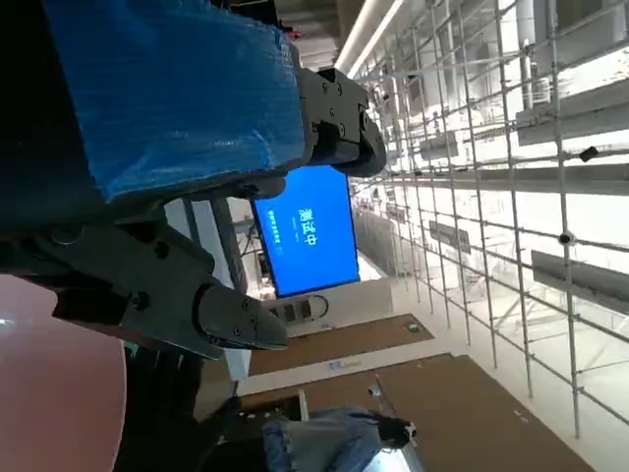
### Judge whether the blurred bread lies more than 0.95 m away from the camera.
No blurred bread in this image

### If you measured straight from point (113, 456) to point (599, 113) with a ruler, what would you get? Round it.
3.0 m

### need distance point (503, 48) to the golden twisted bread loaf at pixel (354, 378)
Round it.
Not visible

